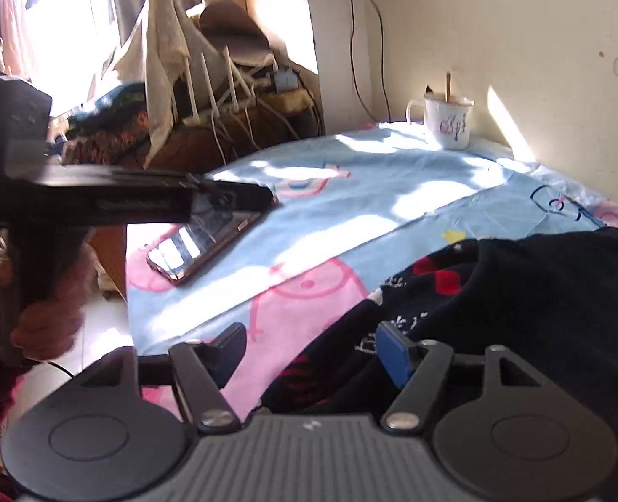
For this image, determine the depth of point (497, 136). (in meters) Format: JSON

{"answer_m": 0.44}

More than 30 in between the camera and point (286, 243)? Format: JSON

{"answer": false}

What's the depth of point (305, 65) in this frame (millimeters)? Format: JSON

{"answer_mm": 629}

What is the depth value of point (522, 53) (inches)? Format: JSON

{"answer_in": 12}

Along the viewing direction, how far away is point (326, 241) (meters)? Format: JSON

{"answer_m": 0.30}

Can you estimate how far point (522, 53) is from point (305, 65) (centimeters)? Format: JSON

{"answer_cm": 47}

